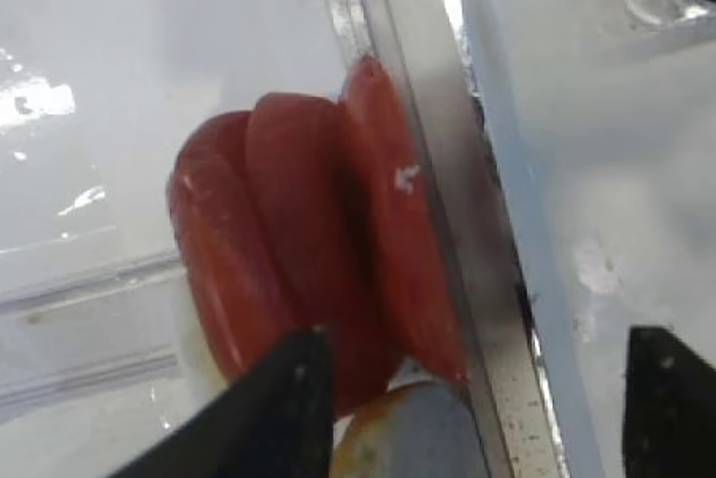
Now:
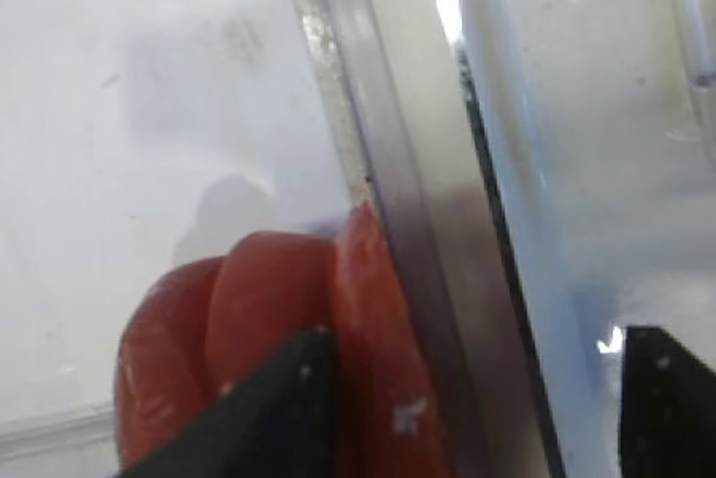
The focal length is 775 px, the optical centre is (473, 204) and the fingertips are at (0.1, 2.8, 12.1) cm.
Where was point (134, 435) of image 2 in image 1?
[193, 221]
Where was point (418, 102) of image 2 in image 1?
out of view
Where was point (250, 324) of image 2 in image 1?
[279, 146]
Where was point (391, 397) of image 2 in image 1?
[393, 163]
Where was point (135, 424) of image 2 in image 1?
[194, 211]
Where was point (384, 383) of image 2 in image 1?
[391, 157]
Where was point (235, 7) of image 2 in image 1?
out of view
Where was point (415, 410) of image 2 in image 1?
[411, 172]
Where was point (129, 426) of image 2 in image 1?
[188, 214]
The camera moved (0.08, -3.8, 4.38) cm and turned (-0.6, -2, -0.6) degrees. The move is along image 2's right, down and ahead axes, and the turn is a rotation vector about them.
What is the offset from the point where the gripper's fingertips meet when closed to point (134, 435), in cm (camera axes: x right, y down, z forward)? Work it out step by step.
In image 1: (193, 221)
Lens distortion: small
With the camera's turn undone = (193, 221) rotated by (0.6, 2, 0.6) degrees = (223, 210)
Parallax in y = 210 - 435 = -225 px
Pixels from centre = 210 - 204 = 6 px
Depth = (focal length * move down - pixels from centre * move ahead) / parallax = (775 * (-3.8) - 6 * 4.38) / (-225) = (-2945 - 26.28) / (-225) = -2971.28 / (-225) = 13.2 cm
Right of the camera = (x - centre x) * depth / focal length = (134 - 473) * 13.2 / 775 = -5.8 cm
Down from the camera = (y - centre y) * depth / focal length = (435 - 204) * 13.2 / 775 = 3.9 cm
From the fingertips = (right, down, depth) - fingertips = (-5.8, 3.9, 13.2) - (0.1, 2.8, 12.1) = (-5.9, 1.1, 1.1) cm
Is that point where the fingertips would close? no
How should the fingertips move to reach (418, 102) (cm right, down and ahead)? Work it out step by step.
In image 1: out of view, so can't triangulate
Depth by eye ~ 17.4 cm
Right of the camera = (x - centre x) * depth / focal length = (418 - 473) * 17.4 / 775 = -1.2 cm
Down from the camera = (y - centre y) * depth / focal length = (102 - 204) * 17.4 / 775 = -2.3 cm
From the fingertips = (right, down, depth) - fingertips = (-1.2, -2.3, 17.4) - (0.1, 2.8, 12.1) = (-1.3, -5.1, 5.3) cm
Is that point where the fingertips would close? no
